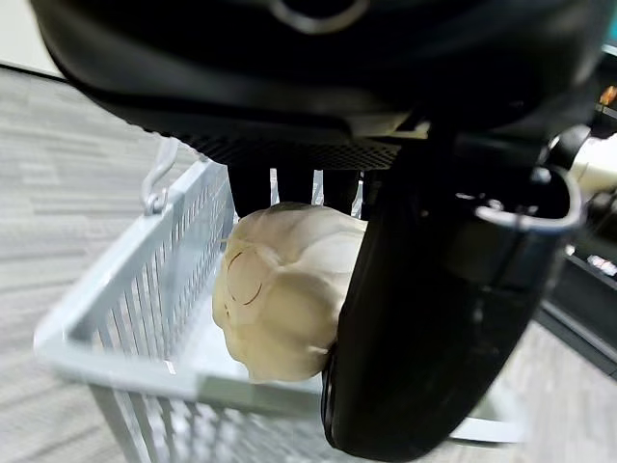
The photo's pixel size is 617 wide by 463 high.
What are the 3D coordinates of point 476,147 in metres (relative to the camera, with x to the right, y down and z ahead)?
(0.029, -0.018, 0.055)

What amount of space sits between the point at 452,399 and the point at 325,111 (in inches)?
2.96

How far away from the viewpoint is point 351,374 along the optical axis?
81 mm

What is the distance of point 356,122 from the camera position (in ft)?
0.177

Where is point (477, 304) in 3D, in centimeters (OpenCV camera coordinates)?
(3.3, 1.3, 6.2)

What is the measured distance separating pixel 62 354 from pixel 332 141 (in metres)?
0.164

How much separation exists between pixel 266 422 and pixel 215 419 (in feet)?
0.090

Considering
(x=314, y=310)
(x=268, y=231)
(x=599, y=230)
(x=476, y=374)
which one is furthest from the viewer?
(x=599, y=230)

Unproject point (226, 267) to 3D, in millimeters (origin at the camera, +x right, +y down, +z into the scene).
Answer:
(-40, 10, 121)

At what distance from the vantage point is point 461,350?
0.225 feet

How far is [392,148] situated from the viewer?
0.216ft

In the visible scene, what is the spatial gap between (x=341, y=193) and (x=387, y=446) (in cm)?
9.9

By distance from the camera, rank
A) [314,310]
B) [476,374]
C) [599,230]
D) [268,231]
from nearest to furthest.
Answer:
[476,374] → [314,310] → [268,231] → [599,230]

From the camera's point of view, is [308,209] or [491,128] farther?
[308,209]

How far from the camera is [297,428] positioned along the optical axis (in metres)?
0.152

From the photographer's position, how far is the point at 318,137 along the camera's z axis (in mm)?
60

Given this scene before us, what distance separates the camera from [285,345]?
102 mm

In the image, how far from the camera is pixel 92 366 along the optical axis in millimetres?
139

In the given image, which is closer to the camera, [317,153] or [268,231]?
[317,153]

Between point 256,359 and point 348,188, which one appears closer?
point 256,359

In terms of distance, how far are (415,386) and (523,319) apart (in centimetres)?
3.0

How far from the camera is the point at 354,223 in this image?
0.120 m

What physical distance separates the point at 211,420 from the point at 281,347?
0.292ft
